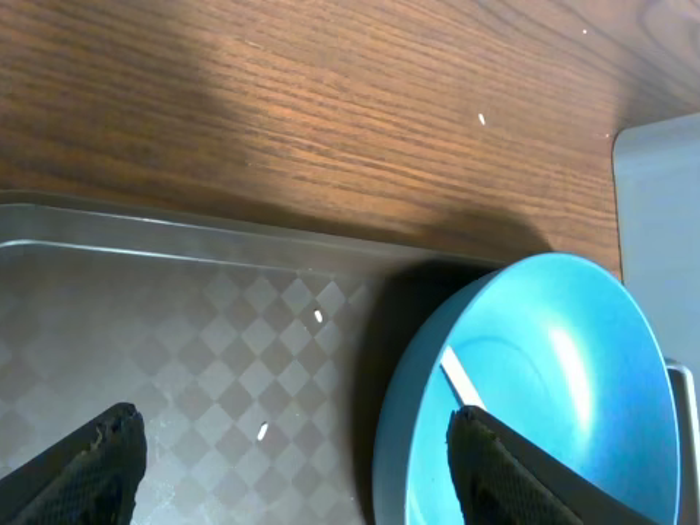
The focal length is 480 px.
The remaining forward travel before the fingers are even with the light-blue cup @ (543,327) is 15.8 cm.
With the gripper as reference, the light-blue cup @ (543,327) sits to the right.
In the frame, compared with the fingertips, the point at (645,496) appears lower.
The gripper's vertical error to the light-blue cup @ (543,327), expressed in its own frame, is 8.1 cm down.
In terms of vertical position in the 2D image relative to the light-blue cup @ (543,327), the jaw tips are further down.
